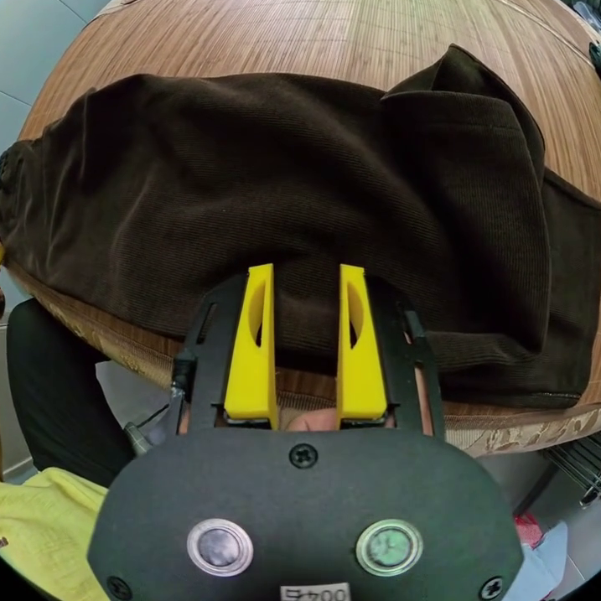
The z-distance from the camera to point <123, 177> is 0.215 m.
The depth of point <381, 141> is 0.176 m.
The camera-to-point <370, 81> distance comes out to 0.182 m.
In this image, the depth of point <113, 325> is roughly 0.244 m.
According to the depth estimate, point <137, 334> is 0.239 m from the camera.
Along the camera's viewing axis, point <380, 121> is 0.173 m out.
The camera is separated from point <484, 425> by 0.198 m.
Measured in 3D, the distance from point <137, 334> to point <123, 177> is 0.194 m.
